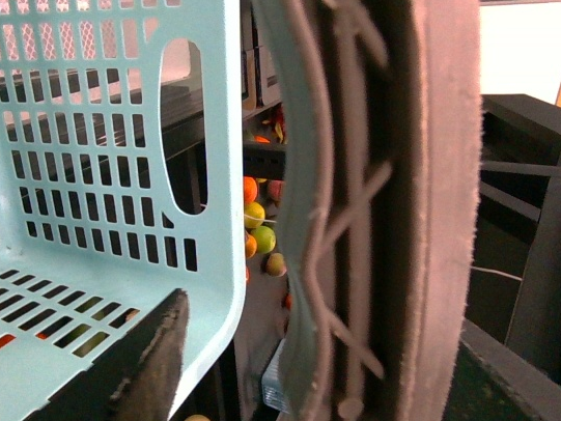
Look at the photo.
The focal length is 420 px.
Q1. Estimate depth: the spot at pixel x=486, y=416.
A: 7.4 cm B: 13.9 cm
A1. A

Q2. camera to the spot at pixel x=165, y=24 distance pls
A: 14.7 cm B: 23.3 cm C: 36.9 cm
A2. B

Q3. Compare the spot at pixel x=20, y=235 with the spot at pixel x=79, y=29: which one is closer to the camera?
A: the spot at pixel x=79, y=29 B: the spot at pixel x=20, y=235
A3. A

Q4. What's the z-distance of the spot at pixel x=139, y=165 from the camera?
A: 27.7 cm B: 40.0 cm
A4. A

Q5. I need to know which of the spot at pixel x=3, y=345 and the spot at pixel x=83, y=271 is farther from the camera.
A: the spot at pixel x=3, y=345 B: the spot at pixel x=83, y=271
A5. B

Q6. distance from the spot at pixel x=79, y=29 to the spot at pixel x=3, y=345?
A: 30.4 cm B: 19.5 cm
A6. B

